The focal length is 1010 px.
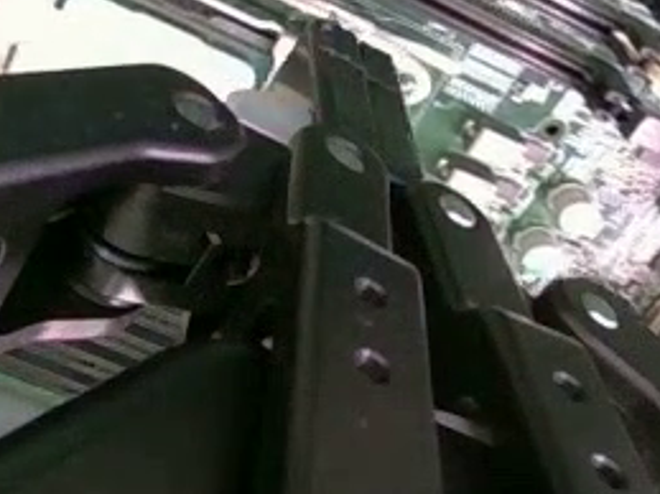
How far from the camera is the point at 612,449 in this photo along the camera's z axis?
91mm

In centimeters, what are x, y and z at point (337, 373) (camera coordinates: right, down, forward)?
(0.0, 1.0, 8.2)

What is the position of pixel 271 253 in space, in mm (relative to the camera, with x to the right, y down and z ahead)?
(-6, 1, 103)

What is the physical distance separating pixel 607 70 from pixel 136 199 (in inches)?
4.64

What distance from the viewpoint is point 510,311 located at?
0.114 m

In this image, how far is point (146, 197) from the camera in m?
0.106

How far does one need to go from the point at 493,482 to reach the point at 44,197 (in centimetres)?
4.9

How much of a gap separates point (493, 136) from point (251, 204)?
3.79 inches

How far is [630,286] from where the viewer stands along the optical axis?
0.230 m

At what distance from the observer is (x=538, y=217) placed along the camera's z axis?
0.219 metres

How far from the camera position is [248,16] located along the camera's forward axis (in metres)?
0.185

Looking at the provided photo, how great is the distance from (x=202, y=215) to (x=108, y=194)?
1.1 centimetres

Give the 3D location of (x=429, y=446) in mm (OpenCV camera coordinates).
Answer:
(8, 15, 81)

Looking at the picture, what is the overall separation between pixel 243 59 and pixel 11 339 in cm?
9.9

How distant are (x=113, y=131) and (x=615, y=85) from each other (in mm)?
117

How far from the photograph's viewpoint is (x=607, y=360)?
0.383 ft

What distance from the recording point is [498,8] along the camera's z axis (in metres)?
0.189

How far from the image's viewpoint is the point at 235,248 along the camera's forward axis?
4.49 inches
